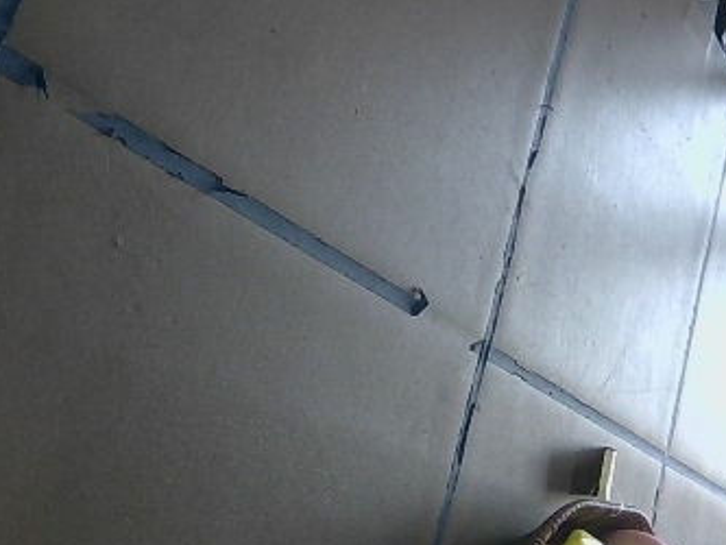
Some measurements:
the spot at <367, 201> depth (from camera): 53.7 cm
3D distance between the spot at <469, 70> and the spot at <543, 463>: 30.3 cm
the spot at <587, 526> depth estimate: 74.4 cm
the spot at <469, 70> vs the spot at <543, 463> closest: The spot at <469, 70>
